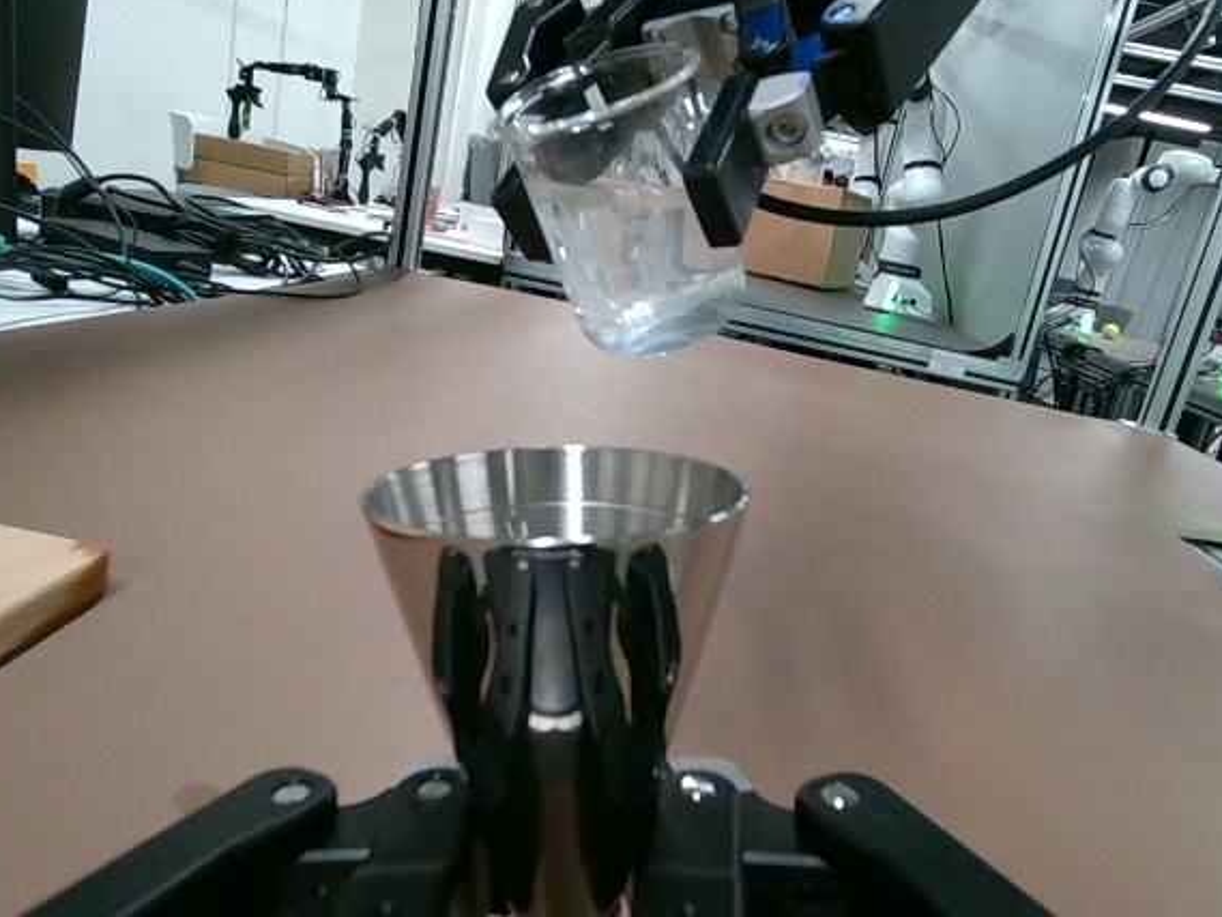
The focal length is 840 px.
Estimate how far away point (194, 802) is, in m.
0.226
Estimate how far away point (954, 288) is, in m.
2.428
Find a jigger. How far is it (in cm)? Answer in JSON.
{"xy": [553, 572], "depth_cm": 9.2}
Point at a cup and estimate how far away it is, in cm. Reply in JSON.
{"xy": [600, 134], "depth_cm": 22.6}
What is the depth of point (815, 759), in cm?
30.1
